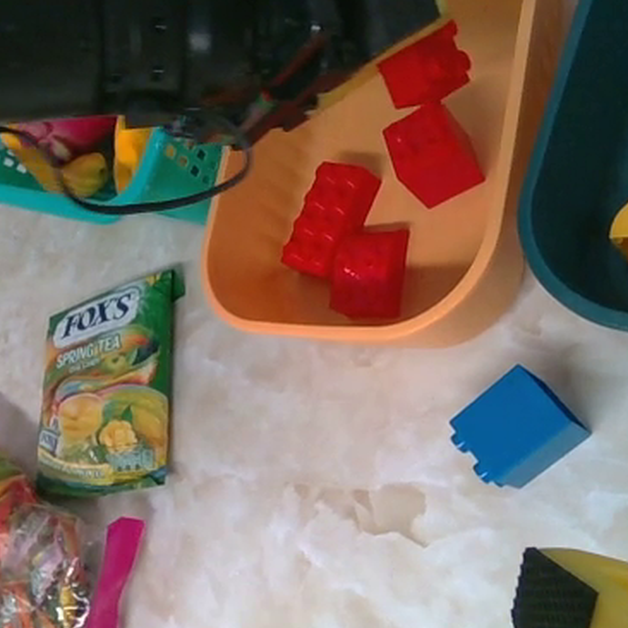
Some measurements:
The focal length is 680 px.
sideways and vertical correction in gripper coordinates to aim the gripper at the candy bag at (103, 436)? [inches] Move the gripper 3 in to the left and 7 in down.
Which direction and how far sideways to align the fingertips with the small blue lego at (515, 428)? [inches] Should be 5 in to the right.
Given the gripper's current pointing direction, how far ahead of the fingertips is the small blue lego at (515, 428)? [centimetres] 16 cm from the fingertips.
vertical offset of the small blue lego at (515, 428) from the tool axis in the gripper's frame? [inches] Go 3 in down.
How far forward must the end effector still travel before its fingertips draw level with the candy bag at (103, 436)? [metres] It's 0.30 m.
